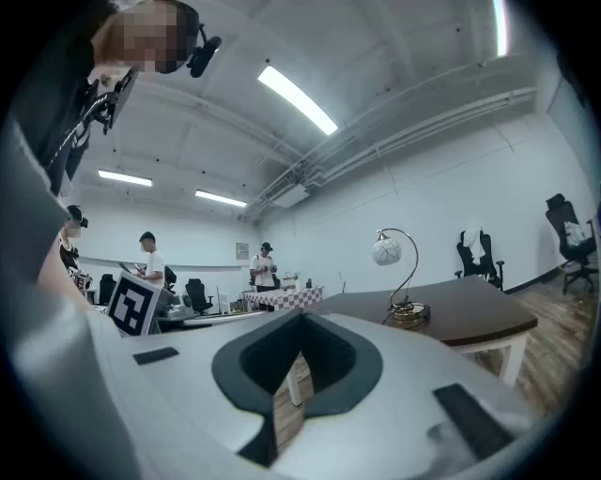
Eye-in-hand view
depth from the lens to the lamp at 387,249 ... 1.7 ft.
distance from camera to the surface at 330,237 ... 10.0 ft.
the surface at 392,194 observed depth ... 7.2 ft.
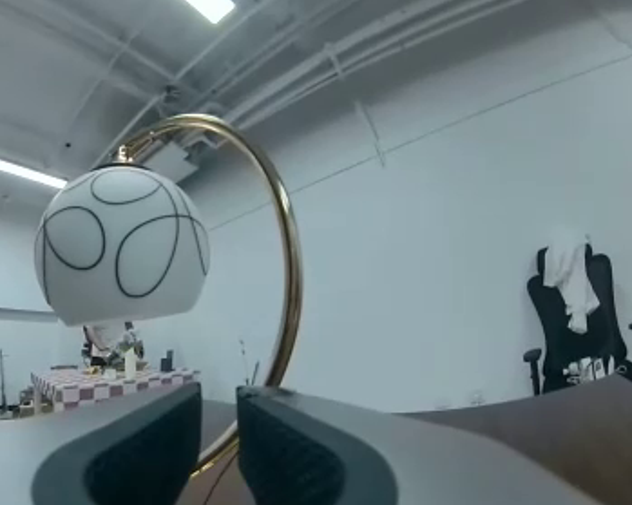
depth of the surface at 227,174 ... 9.2 ft.
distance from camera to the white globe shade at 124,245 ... 0.4 ft.
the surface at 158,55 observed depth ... 6.4 ft.
